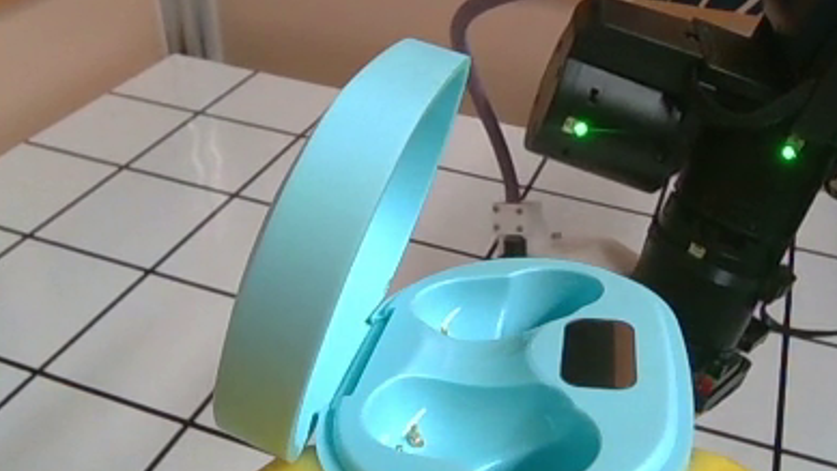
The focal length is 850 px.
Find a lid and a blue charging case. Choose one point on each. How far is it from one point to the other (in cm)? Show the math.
Lid: pixel (341, 241), depth ≈ 8.1 cm
Blue charging case: pixel (511, 424), depth ≈ 9.0 cm
Gap in the image plane ≈ 2.6 cm
Depth gap = 9.0 - 8.1 = 0.9 cm
Total distance = √(gap in the image plane² + depth gap²) = √(2.6² + 0.9²) = 2.8 cm
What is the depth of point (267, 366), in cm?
8.2
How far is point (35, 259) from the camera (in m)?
0.560
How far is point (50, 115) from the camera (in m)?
0.730
